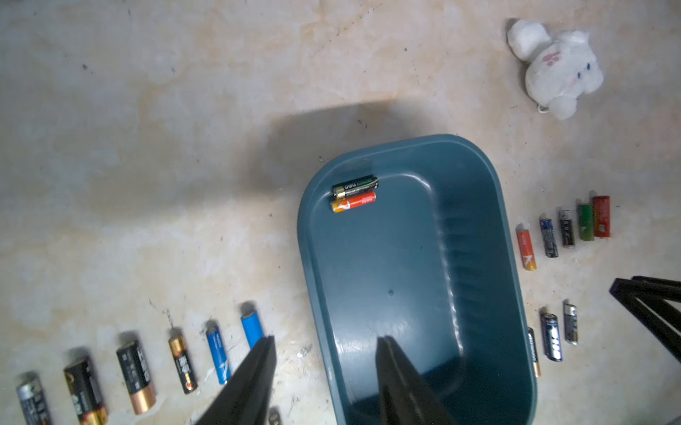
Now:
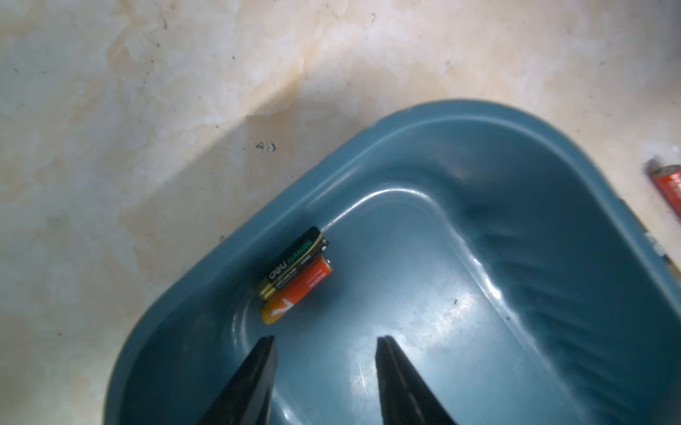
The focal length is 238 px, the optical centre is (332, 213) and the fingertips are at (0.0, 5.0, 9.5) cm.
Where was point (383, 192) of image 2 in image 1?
[409, 176]
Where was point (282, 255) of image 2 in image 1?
[353, 180]
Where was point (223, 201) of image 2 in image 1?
[329, 138]
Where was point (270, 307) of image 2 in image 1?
[339, 202]
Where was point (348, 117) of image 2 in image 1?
[406, 131]
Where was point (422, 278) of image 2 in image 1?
[412, 227]
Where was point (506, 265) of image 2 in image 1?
[452, 237]
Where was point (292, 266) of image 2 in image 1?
[358, 187]
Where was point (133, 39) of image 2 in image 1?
[318, 29]
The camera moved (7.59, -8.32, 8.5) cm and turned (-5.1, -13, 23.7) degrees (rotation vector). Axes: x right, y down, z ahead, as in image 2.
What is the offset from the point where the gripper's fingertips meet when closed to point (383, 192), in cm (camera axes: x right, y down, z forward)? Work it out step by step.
Same point in image 1: (409, 176)
Lens distortion: small
With the camera's turn undone = (409, 176) rotated by (5.1, 13, -23.7) degrees = (446, 106)
Parallax in y = 106 − 192 = -86 px
Pixels from centre = 106 − 213 = -107 px
Depth = (focal length × move down − pixels from centre × move ahead) / parallax = (238 × (-8.32) − (-107) × 8.5) / (-86) = (-1980.16 − (-909.5)) / (-86) = -1070.66 / (-86) = 12.4 cm
Right of the camera = (x − centre x) × depth / focal length = (383 − 332) × 12.4 / 238 = 2.7 cm
Down from the camera = (y − centre y) × depth / focal length = (192 − 213) × 12.4 / 238 = -1.1 cm
Offset = (right, down, depth) − fingertips = (2.7, -1.1, 12.4) − (0.0, 5.0, 9.5) = (2.7, -6.1, 2.9) cm
Between the fingers? no
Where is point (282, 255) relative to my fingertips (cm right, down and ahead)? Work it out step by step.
Same point in image 1: (353, 180)
Lens distortion: small
With the camera's turn undone = (353, 180) rotated by (5.1, 13, -23.7) degrees = (388, 139)
Parallax in y = 139 − 255 = -116 px
Pixels from centre = 139 − 213 = -74 px
Depth = (focal length × move down − pixels from centre × move ahead) / parallax = (238 × (-8.32) − (-74) × 8.5) / (-116) = (-1980.16 − (-629)) / (-116) = -1351.16 / (-116) = 11.6 cm
Right of the camera ≈ -2.5 cm
Down from the camera ≈ 1.9 cm
Offset = (right, down, depth) − fingertips = (-2.5, 1.9, 11.6) − (0.0, 5.0, 9.5) = (-2.5, -3.1, 2.1) cm
Between the fingers? no
